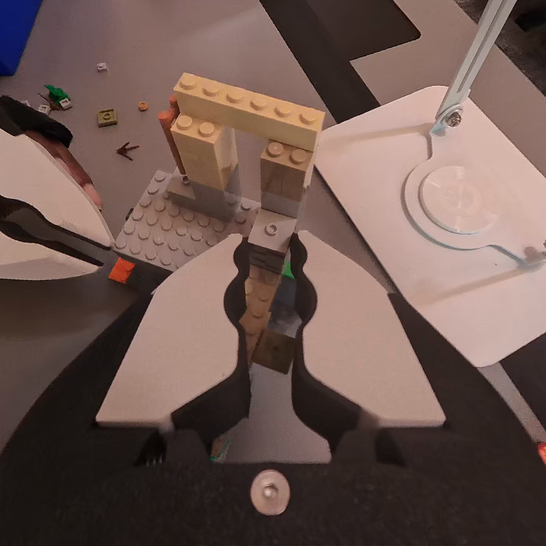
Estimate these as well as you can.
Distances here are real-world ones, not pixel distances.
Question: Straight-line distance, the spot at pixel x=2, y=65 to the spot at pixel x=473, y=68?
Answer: 407 millimetres

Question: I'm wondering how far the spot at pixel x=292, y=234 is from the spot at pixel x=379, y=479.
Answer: 95 millimetres

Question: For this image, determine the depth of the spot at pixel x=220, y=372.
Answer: 73 millimetres

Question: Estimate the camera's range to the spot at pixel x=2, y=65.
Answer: 300 millimetres

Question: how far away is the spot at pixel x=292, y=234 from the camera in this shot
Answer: 134 millimetres

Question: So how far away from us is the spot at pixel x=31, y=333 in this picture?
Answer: 239 millimetres

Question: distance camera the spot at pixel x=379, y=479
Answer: 52 millimetres

